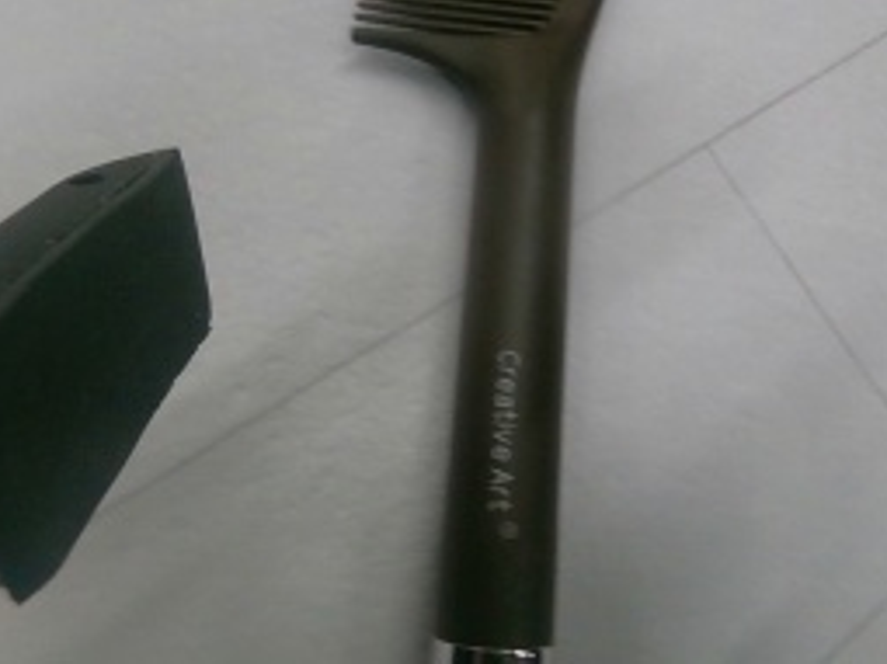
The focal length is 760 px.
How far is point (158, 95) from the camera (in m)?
0.142
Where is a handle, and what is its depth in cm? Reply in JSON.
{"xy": [499, 568], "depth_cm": 11.8}
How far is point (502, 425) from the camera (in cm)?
12.5
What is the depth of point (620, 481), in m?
0.139
